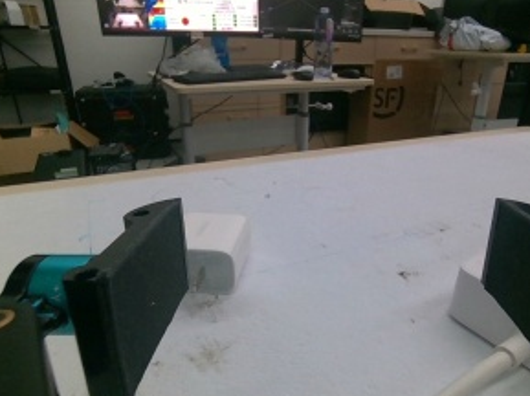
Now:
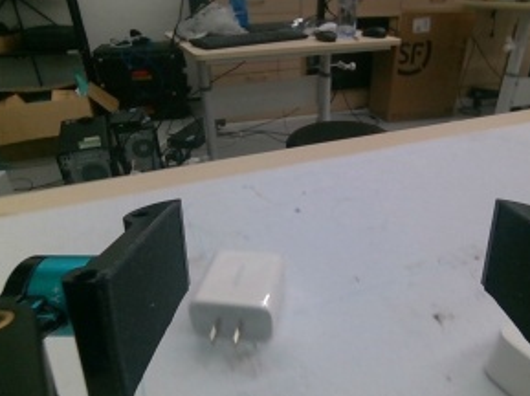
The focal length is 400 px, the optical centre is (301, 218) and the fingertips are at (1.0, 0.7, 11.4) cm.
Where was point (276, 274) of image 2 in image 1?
[240, 228]
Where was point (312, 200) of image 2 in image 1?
[282, 188]
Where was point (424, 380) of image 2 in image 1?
[388, 322]
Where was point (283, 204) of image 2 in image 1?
[253, 191]
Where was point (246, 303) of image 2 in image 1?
[209, 248]
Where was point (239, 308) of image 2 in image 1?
[201, 253]
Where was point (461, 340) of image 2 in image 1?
[425, 291]
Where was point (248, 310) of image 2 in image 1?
[210, 254]
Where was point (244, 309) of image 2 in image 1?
[205, 253]
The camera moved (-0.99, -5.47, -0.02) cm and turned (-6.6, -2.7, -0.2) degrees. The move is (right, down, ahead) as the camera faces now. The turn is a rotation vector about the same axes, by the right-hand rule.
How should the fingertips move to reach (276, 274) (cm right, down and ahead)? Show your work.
Same point in image 1: (240, 228)
Lens distortion: small
With the camera's turn undone = (240, 228) rotated by (6.6, 2.7, 0.2) degrees = (259, 182)
Disparity in y = 182 − 274 = -92 px
Pixels from centre = 182 − 218 = -36 px
Depth = (focal length × move down − pixels from centre × move ahead) ÷ disparity = (400 × (-5.47) − (-36) × (-0.02)) ÷ (-92) = (-2188 − 0.72) ÷ (-92) = -2188.72 ÷ (-92) = 23.8 cm
Right of the camera = (x − centre x) × depth ÷ focal length = (276 − 301) × 23.8 ÷ 400 = -1.5 cm
Down from the camera = (y − centre y) × depth ÷ focal length = (274 − 218) × 23.8 ÷ 400 = 3.3 cm
From the fingertips = (right, down, depth) − fingertips = (-1.5, 3.3, 23.8) − (1.0, 0.7, 11.4) = (-2.5, 2.6, 12.4) cm
Would the fingertips close on that exact spot? no
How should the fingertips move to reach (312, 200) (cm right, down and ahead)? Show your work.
Same point in image 1: (282, 188)
Lens distortion: small
With the camera's turn undone = (282, 188) rotated by (6.6, 2.7, 0.2) degrees = (301, 141)
Disparity in y = 141 − 200 = -59 px
Pixels from centre = 141 − 218 = -77 px
Depth = (focal length × move down − pixels from centre × move ahead) ÷ disparity = (400 × (-5.47) − (-77) × (-0.02)) ÷ (-59) = (-2188 − 1.54) ÷ (-59) = -2189.54 ÷ (-59) = 37.1 cm
Right of the camera = (x − centre x) × depth ÷ focal length = (312 − 301) × 37.1 ÷ 400 = 1.0 cm
Down from the camera = (y − centre y) × depth ÷ focal length = (200 − 218) × 37.1 ÷ 400 = -1.7 cm
From the fingertips = (right, down, depth) − fingertips = (1.0, -1.7, 37.1) − (1.0, 0.7, 11.4) = (0.0, -2.4, 25.7) cm
Would the fingertips close on that exact spot? no
